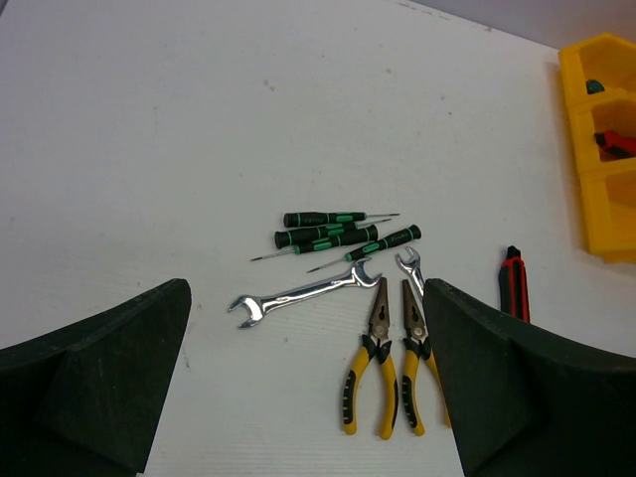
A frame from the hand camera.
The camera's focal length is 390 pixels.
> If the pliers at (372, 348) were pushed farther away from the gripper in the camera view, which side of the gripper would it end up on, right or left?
right
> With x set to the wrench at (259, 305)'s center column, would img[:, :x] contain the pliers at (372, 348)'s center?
no
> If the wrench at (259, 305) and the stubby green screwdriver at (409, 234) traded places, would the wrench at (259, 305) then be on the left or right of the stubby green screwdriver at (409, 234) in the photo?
right
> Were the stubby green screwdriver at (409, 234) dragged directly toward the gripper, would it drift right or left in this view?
left
